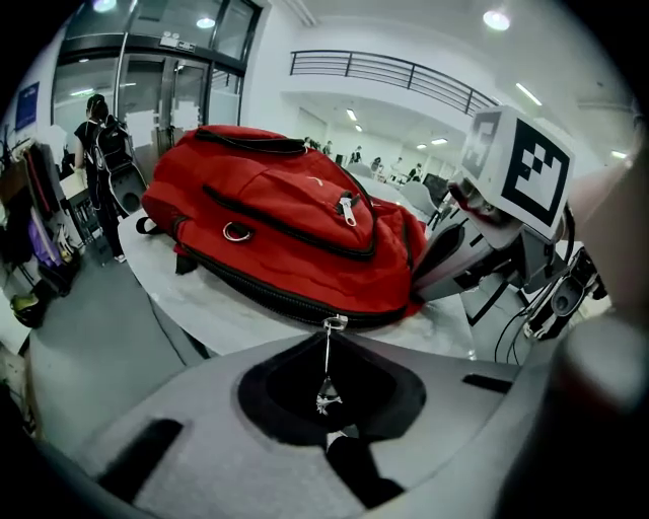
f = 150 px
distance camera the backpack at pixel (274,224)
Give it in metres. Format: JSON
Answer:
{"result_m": 0.155}
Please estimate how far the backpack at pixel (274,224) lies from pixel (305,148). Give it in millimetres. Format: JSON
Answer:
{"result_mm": 207}
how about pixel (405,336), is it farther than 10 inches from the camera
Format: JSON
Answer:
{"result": false}
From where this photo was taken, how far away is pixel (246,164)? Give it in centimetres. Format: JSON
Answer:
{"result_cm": 14.7}
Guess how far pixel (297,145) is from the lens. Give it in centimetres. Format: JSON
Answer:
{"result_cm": 23.4}
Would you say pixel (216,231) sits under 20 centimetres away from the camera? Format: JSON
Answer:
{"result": true}
